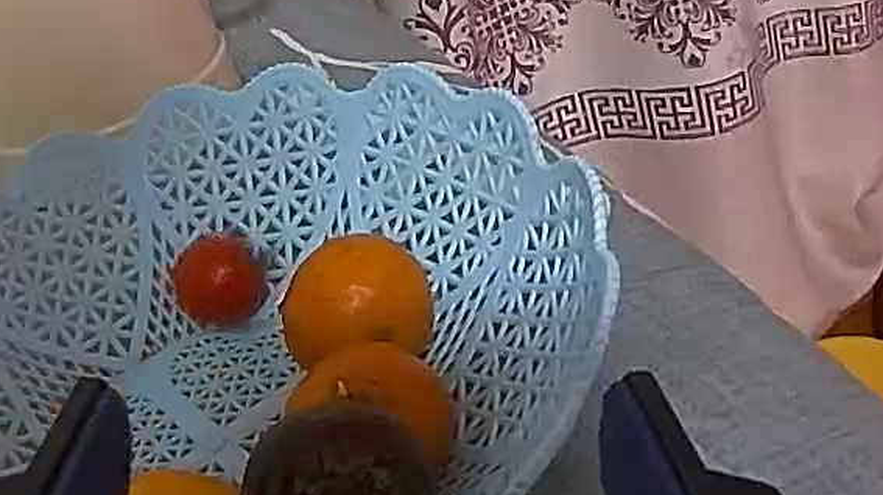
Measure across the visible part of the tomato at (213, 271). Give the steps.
Real size ≈ 2.8 cm
Edge pixels: (201, 239), (235, 326)
Size in the image = √((235 - 201)² + (326 - 239)²) = 93 px
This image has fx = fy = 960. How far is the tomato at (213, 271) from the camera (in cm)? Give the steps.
Distance = focal length × real size / size in the image = 960 × 2.8 / 93 = 28.9 cm
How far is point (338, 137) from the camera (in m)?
0.295
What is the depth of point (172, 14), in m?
0.396
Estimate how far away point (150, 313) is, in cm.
29.4
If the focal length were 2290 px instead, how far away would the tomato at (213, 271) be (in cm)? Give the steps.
Distance = focal length × real size / size in the image = 2290 × 2.8 / 93 = 68.9 cm
